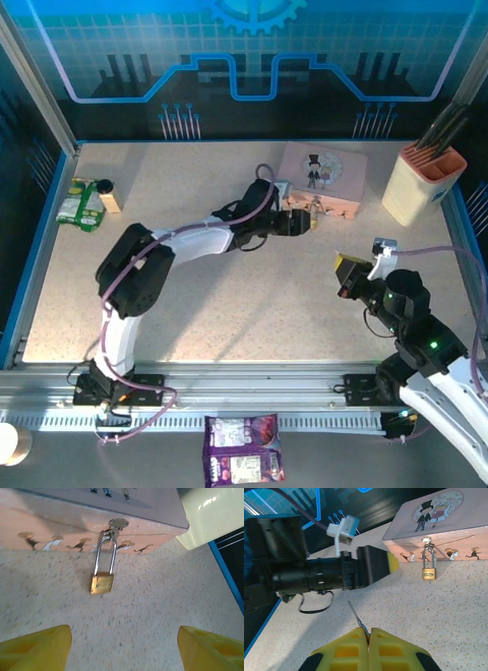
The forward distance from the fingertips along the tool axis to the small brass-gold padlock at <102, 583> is 9.5 cm.
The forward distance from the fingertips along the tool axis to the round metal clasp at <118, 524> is 9.2 cm.
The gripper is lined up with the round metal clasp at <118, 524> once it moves 0.7 cm to the left and 5.4 cm up.
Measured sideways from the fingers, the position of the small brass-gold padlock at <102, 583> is 2.8 cm to the left.
